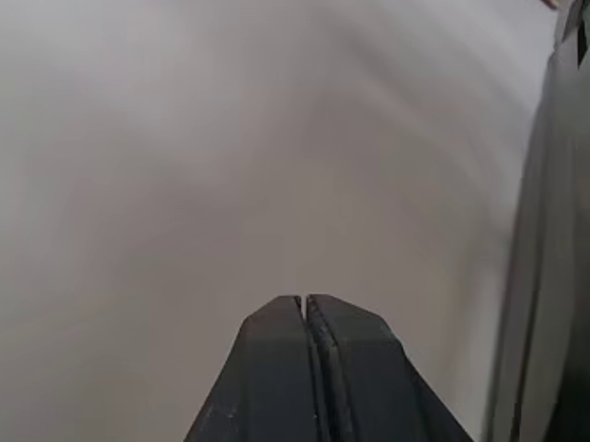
the spot at (x=395, y=375)-the spot at (x=34, y=192) closer to camera - The spot at (x=395, y=375)
the spot at (x=222, y=430)-the spot at (x=103, y=233) closer to camera - The spot at (x=222, y=430)
point-to-point distance the spot at (x=395, y=375)–the spot at (x=259, y=423) - 0.6 in
the spot at (x=259, y=423) camera distance - 2.6 in
viewer distance to the spot at (x=310, y=333) - 3.1 in
the spot at (x=340, y=432) depth estimate - 2.6 in
